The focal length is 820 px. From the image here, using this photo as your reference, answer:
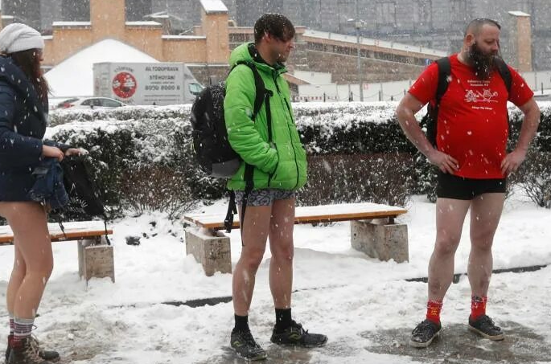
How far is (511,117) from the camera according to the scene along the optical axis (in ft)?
34.2

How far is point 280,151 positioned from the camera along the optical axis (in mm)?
4789

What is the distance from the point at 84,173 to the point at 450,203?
221 cm

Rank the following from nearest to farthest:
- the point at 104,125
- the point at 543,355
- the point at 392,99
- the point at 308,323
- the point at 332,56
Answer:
1. the point at 543,355
2. the point at 308,323
3. the point at 104,125
4. the point at 392,99
5. the point at 332,56

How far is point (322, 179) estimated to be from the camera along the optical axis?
32.4 ft

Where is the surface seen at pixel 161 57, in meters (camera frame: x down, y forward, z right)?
(-5.99, 39.87, -5.48)

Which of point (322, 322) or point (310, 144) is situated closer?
point (322, 322)

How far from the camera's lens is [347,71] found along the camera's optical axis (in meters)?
50.4

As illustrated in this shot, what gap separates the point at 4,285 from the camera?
660cm

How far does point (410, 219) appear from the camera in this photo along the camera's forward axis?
9.62 metres

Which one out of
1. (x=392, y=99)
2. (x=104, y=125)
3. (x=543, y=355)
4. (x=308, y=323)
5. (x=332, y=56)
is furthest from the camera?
(x=332, y=56)

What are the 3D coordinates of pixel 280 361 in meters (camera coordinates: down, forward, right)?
(1.06, 4.77, 0.03)

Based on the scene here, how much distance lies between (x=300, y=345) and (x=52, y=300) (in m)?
2.17

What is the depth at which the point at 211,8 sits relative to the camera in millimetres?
41214

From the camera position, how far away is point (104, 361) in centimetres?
482

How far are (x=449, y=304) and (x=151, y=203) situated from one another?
14.8 feet

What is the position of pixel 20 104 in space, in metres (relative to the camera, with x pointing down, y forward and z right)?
(-0.42, 4.55, -1.39)

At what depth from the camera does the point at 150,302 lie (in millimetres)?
6097

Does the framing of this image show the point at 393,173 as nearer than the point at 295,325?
No

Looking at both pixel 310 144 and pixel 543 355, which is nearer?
pixel 543 355

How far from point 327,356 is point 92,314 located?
1753mm

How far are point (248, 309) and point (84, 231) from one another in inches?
82.2

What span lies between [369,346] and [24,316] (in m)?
2.03
